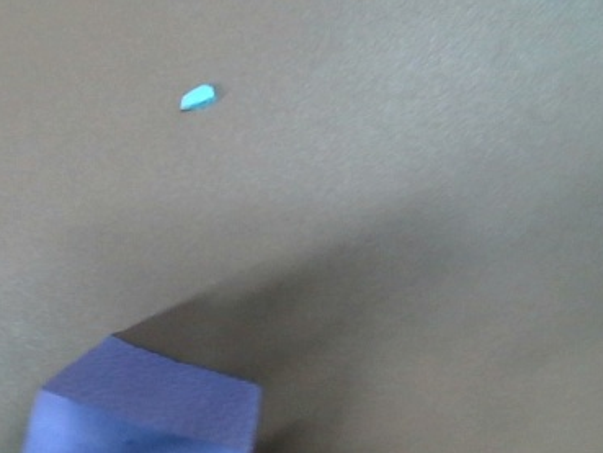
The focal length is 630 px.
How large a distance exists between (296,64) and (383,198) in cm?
5.3

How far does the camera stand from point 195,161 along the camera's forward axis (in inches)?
8.45

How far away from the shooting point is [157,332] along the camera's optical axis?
8.61 inches

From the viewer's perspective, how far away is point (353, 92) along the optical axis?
0.213 meters

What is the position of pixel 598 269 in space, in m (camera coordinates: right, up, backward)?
(0.095, -0.014, -0.215)

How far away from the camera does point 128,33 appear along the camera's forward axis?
0.212 meters

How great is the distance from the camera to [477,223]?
0.215 m

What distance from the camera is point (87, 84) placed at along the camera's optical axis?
214 millimetres

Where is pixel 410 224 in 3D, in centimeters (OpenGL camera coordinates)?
(3.5, 0.0, -21.5)

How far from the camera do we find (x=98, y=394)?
17.0 cm

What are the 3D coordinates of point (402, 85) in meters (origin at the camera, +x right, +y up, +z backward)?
(0.032, 0.046, -0.212)

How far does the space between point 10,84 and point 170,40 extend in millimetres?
60

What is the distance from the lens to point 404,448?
8.65 inches

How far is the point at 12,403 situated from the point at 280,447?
0.327 ft

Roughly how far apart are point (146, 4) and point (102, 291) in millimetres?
101

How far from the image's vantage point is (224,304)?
21.8cm

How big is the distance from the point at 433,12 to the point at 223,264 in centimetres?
10.7

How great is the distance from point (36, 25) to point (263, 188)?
3.88 inches
